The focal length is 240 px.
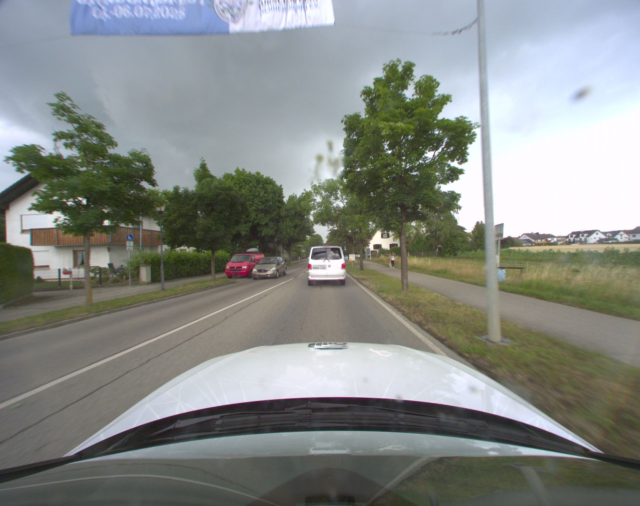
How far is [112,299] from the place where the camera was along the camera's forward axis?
33.1 feet

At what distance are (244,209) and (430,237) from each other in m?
44.8

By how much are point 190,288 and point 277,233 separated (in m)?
26.4

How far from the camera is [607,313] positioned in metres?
5.75

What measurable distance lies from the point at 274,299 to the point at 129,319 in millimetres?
4114

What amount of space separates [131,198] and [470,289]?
43.6 feet

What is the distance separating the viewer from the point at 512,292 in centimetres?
883

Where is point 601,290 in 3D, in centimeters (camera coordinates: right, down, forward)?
(816, 112, 705)

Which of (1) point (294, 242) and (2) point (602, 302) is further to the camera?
(1) point (294, 242)

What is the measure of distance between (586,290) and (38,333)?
14.6 metres

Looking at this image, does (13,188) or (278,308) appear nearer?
(278,308)

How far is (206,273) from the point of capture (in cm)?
2146

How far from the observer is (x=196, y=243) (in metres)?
13.2

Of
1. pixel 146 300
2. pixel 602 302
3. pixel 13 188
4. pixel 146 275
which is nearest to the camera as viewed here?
pixel 602 302

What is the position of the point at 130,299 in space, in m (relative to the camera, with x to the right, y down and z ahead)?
(-7.76, 1.88, 9.58)

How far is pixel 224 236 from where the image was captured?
1452 cm

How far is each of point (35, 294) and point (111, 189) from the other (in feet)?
28.6

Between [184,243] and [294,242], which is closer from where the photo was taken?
[184,243]

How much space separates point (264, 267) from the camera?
678 inches

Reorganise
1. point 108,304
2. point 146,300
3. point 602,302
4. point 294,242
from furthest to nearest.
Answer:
1. point 294,242
2. point 146,300
3. point 108,304
4. point 602,302

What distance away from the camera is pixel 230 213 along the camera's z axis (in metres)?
14.0

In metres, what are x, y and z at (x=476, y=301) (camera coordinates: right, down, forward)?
(4.68, 1.53, 7.39)

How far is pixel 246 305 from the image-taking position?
7.72 metres
